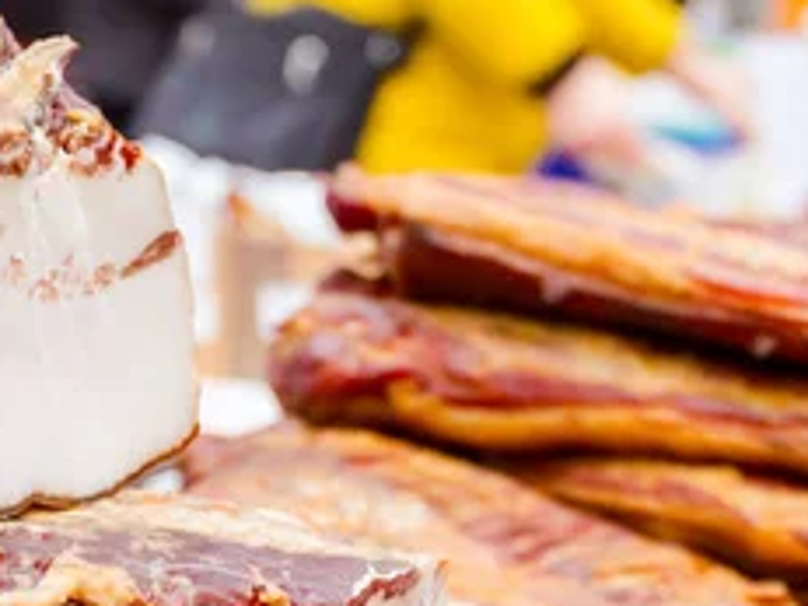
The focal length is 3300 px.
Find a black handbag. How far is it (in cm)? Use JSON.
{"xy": [271, 85], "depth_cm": 333.8}
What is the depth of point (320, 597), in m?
1.591
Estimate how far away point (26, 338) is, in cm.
160.8
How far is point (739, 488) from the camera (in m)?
2.044
